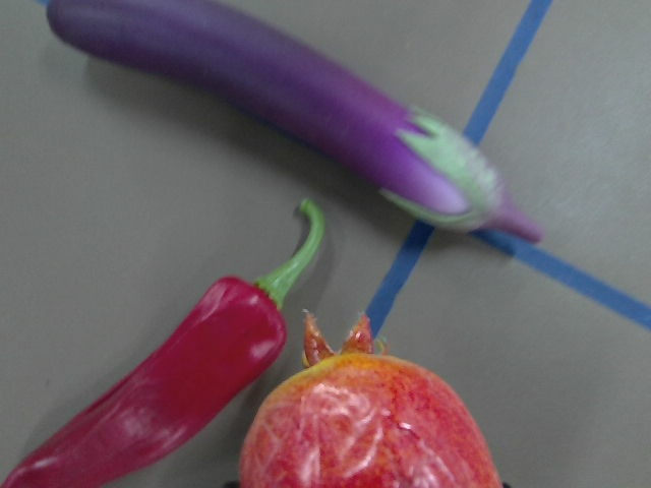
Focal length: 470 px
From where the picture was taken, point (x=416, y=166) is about 19 cm away.
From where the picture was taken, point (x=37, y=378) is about 21 cm away.
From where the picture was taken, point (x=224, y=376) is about 19 cm away.
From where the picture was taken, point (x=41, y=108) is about 24 cm away.
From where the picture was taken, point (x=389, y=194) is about 21 cm away.
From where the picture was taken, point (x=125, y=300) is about 22 cm away.
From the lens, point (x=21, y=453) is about 21 cm away.
